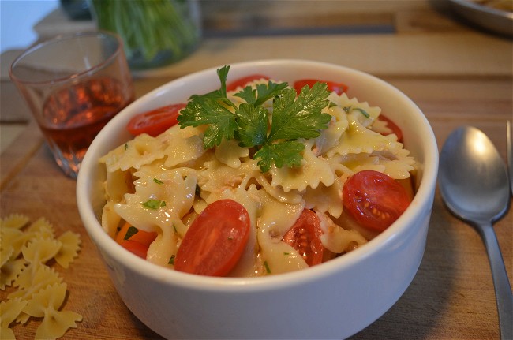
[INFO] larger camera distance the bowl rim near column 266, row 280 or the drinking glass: the drinking glass
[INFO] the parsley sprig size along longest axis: 2.6 inches
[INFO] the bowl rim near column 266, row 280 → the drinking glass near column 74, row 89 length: 8.7 inches
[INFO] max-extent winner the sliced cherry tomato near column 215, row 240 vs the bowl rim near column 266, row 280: the bowl rim
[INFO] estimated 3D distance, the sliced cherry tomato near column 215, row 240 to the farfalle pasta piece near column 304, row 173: 2.0 inches
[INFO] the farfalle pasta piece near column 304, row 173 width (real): 1.0 inches
